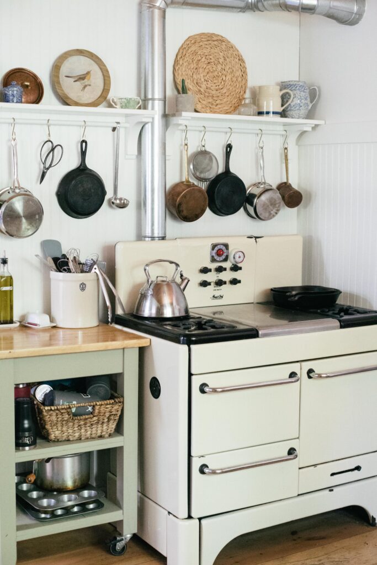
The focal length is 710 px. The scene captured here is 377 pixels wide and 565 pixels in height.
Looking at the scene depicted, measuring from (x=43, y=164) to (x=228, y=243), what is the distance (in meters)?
0.84

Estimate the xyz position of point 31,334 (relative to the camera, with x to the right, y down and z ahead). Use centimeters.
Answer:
(-57, 19, 259)

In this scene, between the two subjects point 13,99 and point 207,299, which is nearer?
point 13,99

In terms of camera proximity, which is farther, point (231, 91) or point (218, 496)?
point (231, 91)

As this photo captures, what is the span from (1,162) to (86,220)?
0.41m

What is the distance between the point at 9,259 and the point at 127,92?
0.84m

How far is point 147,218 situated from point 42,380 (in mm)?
883

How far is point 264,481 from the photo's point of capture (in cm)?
255

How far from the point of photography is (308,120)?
3248 millimetres

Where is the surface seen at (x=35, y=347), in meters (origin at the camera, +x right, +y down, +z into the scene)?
(-0.50, 0.21, 2.35)

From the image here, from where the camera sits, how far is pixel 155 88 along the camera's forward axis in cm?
291

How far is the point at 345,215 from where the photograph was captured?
10.5ft

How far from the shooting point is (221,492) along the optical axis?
96.7 inches

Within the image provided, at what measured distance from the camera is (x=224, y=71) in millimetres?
3145

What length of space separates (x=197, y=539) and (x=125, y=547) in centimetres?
32

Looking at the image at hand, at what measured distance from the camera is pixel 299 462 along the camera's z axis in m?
2.62

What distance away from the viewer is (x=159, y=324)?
2588 mm

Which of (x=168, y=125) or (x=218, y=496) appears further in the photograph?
(x=168, y=125)

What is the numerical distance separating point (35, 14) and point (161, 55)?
0.51 metres

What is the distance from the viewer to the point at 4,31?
8.81 feet

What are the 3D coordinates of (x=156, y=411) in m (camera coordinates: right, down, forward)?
(-0.11, 0.46, 2.53)
